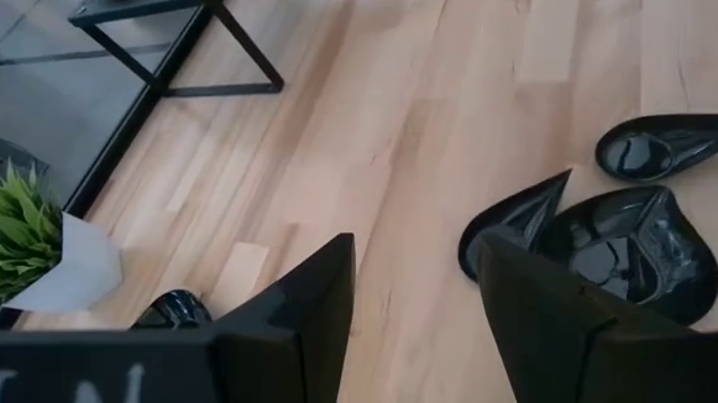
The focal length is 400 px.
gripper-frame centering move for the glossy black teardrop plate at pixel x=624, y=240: right: 5.2 inches, down: 2.2 inches
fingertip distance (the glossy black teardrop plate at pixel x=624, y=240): 7.1 inches
